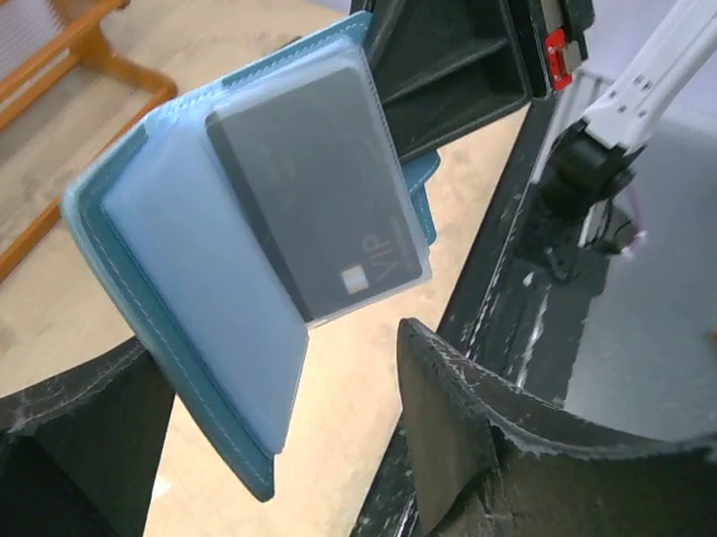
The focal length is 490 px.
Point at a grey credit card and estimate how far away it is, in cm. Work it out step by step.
Position in the image: (303, 155)
Edges: (280, 91), (368, 298)
Size in pixels = √((368 − 280)² + (298 − 91)²) = 225 px
True size ≈ 8.3 cm
Distance from the camera = focal length × true size / size in pixels = 490 × 8.3 / 225 = 18.1 cm
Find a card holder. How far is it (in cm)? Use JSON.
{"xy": [156, 221], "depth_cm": 11.8}
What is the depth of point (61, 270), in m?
0.584
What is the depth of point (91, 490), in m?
0.084
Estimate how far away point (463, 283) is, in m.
0.602
